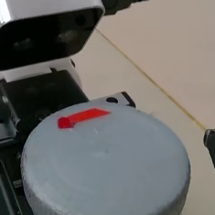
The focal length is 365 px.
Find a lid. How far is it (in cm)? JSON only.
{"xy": [105, 168], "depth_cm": 9.8}
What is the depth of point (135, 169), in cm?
9.8
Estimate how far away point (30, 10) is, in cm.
12.5
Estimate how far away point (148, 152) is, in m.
0.10
